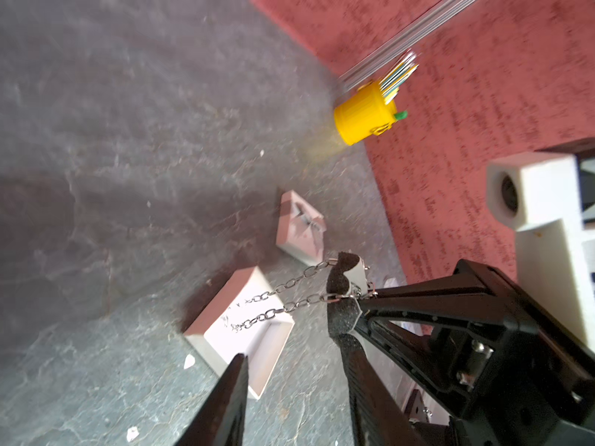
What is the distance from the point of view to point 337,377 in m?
0.332

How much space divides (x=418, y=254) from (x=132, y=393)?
2.242ft

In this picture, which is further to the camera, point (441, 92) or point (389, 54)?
point (389, 54)

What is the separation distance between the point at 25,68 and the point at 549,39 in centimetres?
82.9

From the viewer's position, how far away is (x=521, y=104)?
0.547m

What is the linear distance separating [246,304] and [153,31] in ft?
0.899

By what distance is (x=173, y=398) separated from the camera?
181 mm

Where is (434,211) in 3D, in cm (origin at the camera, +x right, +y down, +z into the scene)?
(36.1, -2.8, 66.0)

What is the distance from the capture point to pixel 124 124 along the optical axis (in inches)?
8.21

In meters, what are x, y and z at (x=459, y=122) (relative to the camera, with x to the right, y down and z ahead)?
(0.400, -0.233, 0.617)

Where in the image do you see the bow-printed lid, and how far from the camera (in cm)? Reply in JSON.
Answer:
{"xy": [301, 231], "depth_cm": 32.5}

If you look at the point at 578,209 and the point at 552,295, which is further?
the point at 552,295

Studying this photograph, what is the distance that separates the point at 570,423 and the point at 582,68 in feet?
2.298

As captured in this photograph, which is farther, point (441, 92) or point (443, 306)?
point (441, 92)

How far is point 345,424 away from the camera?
12.48 inches

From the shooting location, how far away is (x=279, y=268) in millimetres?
305

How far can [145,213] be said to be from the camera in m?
0.202

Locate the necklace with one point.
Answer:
(283,285)

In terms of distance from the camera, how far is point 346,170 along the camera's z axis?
0.557 meters
